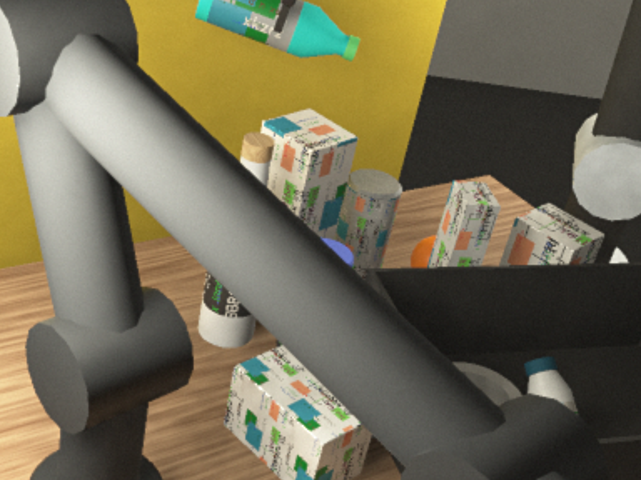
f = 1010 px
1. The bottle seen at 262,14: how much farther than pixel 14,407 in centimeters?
Around 28.4cm deeper.
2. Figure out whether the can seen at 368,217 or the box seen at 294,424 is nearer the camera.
The box is closer to the camera.
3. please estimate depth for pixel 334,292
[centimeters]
I'd estimate 60.3cm.
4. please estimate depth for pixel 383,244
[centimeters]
The depth is 118.4cm.
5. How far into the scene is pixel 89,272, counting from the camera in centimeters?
The camera is 69.6cm from pixel 89,272.
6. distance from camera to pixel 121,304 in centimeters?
Looks like 71.0cm.
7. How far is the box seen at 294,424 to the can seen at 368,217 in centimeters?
Around 34.5cm.
